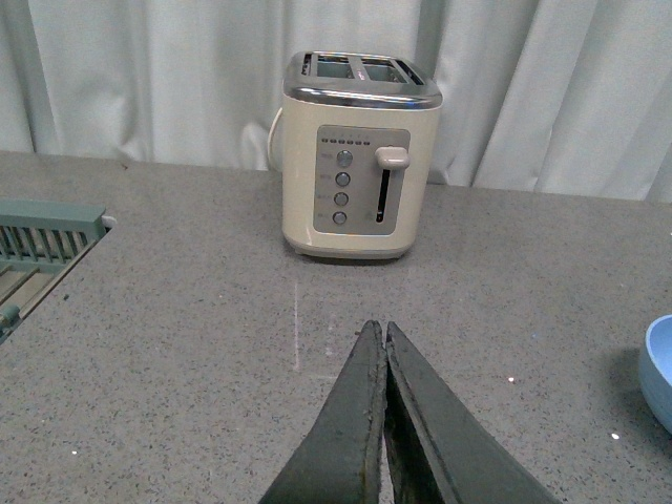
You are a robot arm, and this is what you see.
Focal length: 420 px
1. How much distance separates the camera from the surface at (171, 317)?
approximately 38.4 cm
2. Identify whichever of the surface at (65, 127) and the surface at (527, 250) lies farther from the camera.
the surface at (65, 127)
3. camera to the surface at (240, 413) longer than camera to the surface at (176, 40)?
nope
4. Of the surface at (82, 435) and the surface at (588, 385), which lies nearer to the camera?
the surface at (82, 435)
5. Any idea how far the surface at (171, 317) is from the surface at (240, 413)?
approximately 12.9 cm
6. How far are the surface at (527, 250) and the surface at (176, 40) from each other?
approximately 55.7 cm
